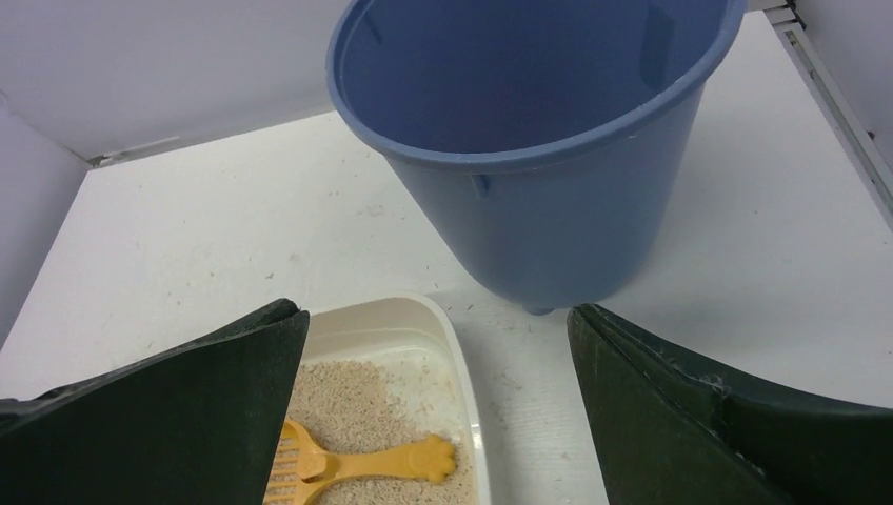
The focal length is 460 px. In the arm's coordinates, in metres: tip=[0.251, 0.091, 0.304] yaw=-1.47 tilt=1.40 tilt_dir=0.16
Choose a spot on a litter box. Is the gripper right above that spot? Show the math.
Litter box: pixel (392, 331)
Going straight down, the gripper lands at: (538, 436)
Offset right in the picture: about -0.137 m
Offset up in the picture: about 0.104 m
Picture right, in the arm's axes = (cos(yaw), sin(yaw)) = (cos(-1.47), sin(-1.47)) = (0.101, -0.995)
Picture up, in the arm's axes = (-sin(yaw), cos(yaw)) = (0.995, 0.101)
Move = offset right * picture right + offset up * picture up = -0.137 * (0.101, -0.995) + 0.104 * (0.995, 0.101) = (0.090, 0.147) m
New position = tip + move = (0.251, 0.091) + (0.090, 0.147) = (0.341, 0.238) m
Length of the move = sqrt(0.090^2 + 0.147^2) = 0.172 m
Lined up (within 0.02 m)? 0.172 >= 0.02, so no
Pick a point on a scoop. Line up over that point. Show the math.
Scoop: pixel (311, 468)
Going straight down, the gripper lands at: (538, 436)
Offset right in the picture: about -0.197 m
Offset up in the picture: about -0.025 m
Picture right, in the arm's axes = (cos(yaw), sin(yaw)) = (cos(-1.47), sin(-1.47)) = (0.101, -0.995)
Picture up, in the arm's axes = (-sin(yaw), cos(yaw)) = (0.995, 0.101)
Move = offset right * picture right + offset up * picture up = -0.197 * (0.101, -0.995) + (-0.025) * (0.995, 0.101) = (-0.045, 0.193) m
New position = tip + move = (0.251, 0.091) + (-0.045, 0.193) = (0.206, 0.284) m
Length of the move = sqrt((-0.045)^2 + 0.193^2) = 0.198 m
Lined up already (within 0.02 m)? 0.198 >= 0.02, so no
